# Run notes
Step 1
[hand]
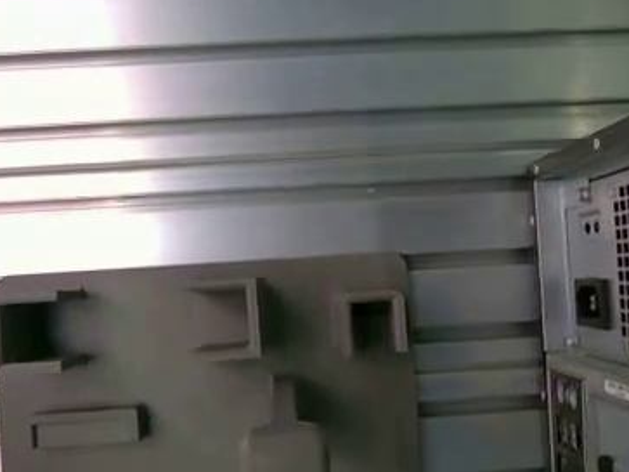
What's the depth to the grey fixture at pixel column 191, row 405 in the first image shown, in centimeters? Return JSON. {"result_cm": 35.2}
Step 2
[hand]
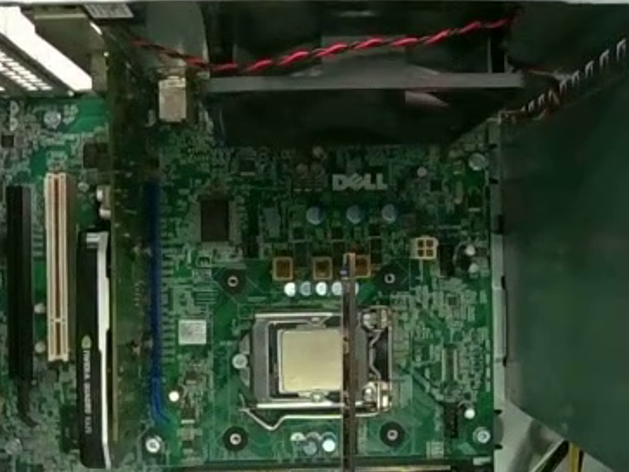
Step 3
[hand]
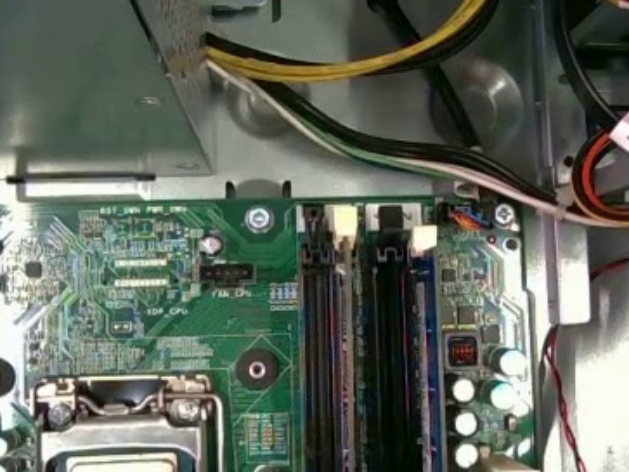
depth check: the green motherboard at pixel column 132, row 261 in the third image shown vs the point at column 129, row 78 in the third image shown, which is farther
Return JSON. {"result": "green motherboard at pixel column 132, row 261 in the third image shown"}
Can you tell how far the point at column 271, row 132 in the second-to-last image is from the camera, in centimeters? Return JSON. {"result_cm": 26.2}
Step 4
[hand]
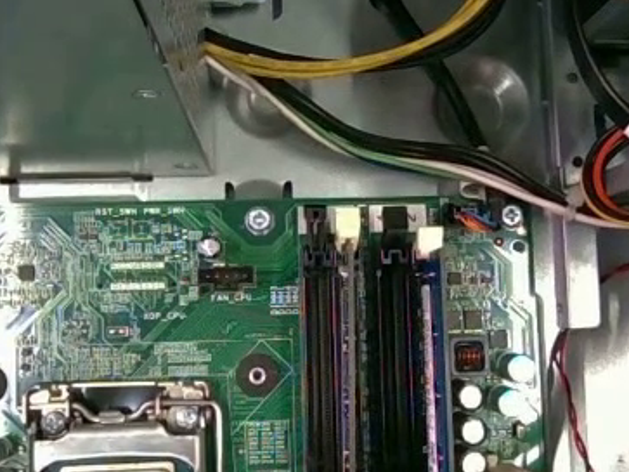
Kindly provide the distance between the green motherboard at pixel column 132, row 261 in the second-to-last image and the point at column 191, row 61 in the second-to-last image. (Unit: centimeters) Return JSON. {"result_cm": 6.7}
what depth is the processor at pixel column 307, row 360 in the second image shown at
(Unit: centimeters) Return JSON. {"result_cm": 32.3}
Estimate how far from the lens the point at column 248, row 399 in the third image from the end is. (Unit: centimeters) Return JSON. {"result_cm": 32.7}
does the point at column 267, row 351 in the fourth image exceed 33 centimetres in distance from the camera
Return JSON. {"result": false}
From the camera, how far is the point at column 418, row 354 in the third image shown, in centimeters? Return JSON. {"result_cm": 18.6}
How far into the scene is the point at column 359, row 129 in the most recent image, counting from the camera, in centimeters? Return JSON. {"result_cm": 21.0}
